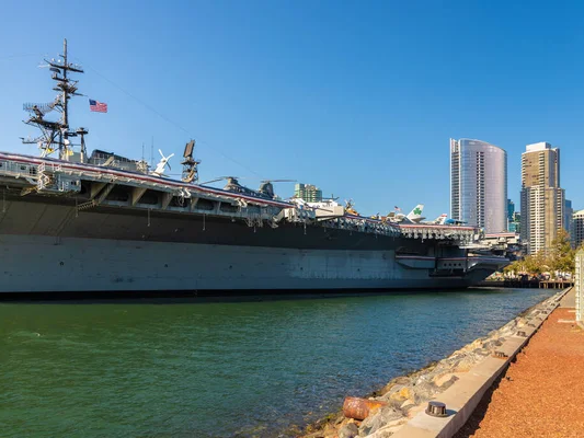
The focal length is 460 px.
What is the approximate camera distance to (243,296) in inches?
1115

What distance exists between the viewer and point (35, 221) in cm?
2041

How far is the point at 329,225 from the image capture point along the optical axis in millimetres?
29052

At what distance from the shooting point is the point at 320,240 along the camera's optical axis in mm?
32153

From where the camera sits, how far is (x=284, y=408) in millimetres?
7589

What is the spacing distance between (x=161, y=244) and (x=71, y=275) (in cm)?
477

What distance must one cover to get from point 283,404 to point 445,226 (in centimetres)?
3394

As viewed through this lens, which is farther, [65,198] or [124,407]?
[65,198]

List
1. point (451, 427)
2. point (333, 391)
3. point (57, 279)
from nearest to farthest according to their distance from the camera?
point (451, 427)
point (333, 391)
point (57, 279)

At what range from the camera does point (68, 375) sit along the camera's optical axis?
9.26 meters

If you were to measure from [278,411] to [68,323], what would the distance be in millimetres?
10813

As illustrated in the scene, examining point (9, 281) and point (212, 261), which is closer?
point (9, 281)

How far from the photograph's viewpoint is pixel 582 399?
5767 mm

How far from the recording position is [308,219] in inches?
1065

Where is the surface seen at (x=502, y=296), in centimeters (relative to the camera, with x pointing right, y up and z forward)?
(1713, -630, 3807)

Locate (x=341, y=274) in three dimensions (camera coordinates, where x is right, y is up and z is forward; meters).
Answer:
(3.68, -4.15, 34.67)

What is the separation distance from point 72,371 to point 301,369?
4.84 meters

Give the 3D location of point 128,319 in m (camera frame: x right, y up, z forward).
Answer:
(-6.01, -3.69, 16.85)

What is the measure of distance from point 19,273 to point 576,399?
2156 centimetres

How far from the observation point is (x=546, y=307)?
21.9 m

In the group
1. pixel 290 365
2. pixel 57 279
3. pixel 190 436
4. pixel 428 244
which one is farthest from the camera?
pixel 428 244

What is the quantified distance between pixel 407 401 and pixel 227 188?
71.0 ft

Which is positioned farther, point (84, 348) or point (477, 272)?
point (477, 272)
